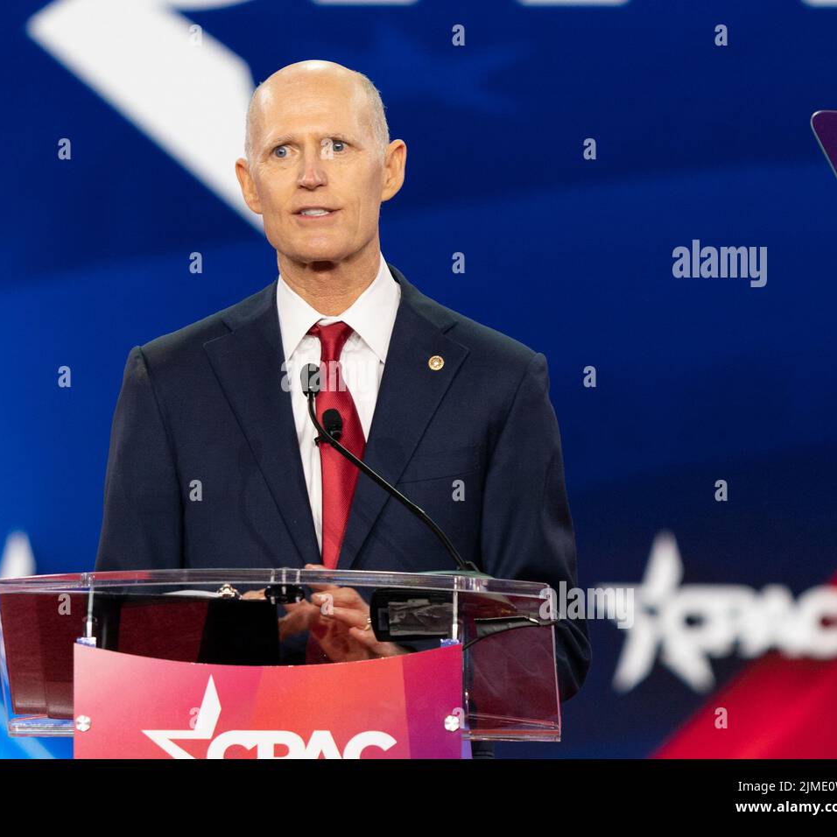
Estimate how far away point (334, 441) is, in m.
4.555
